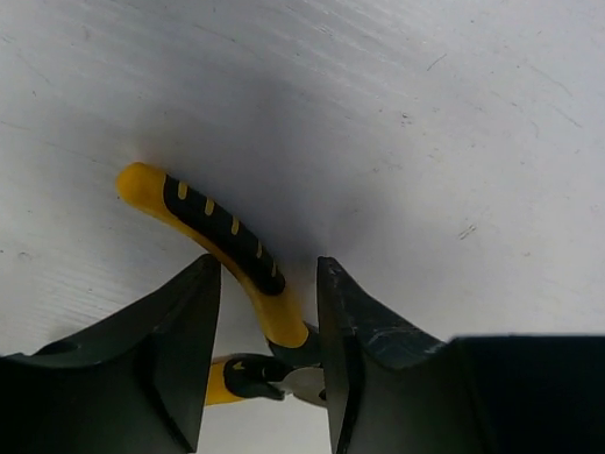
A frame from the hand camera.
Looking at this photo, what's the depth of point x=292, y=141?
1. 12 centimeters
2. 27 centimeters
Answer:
1.
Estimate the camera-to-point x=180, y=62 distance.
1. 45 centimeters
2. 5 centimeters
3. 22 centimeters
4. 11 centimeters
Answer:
4.
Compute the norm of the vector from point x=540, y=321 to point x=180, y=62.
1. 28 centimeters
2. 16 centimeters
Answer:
2.
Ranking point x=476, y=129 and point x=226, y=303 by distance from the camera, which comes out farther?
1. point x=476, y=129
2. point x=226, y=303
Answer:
2.
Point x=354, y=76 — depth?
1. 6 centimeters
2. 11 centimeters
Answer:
2.
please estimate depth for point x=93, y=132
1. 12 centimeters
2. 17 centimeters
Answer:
1.
